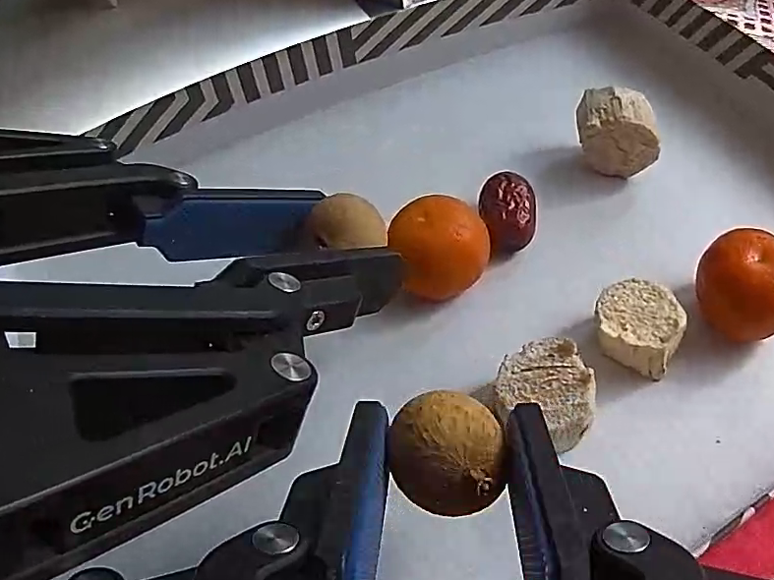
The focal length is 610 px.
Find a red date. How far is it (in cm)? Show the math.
Pixel: (505, 199)
Endpoints: (507, 171), (507, 252)
Size in the image = 252 - 171 = 81 px
Actual size ≈ 2.7 cm
Distance = focal length * actual size / size in the image = 610 * 2.7 / 81 = 20.3 cm
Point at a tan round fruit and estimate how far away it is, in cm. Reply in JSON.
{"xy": [444, 438], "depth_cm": 10.9}
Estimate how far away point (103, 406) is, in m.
0.07
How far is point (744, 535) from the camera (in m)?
0.14
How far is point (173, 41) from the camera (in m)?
1.92
